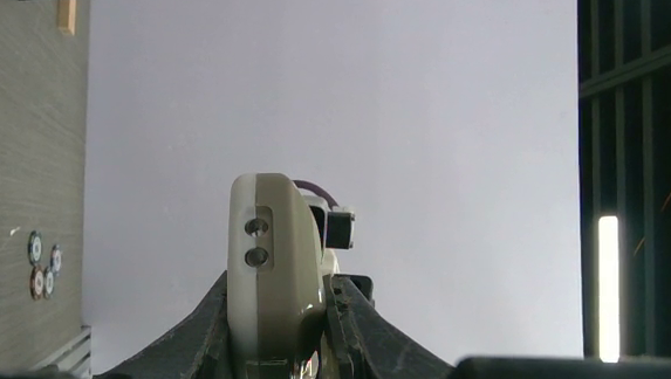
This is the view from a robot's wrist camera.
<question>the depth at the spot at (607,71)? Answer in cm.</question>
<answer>279.5</answer>
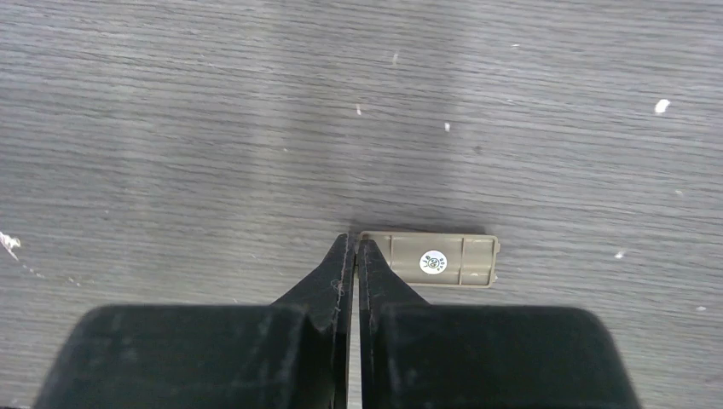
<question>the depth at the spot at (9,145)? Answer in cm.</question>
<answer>14.9</answer>
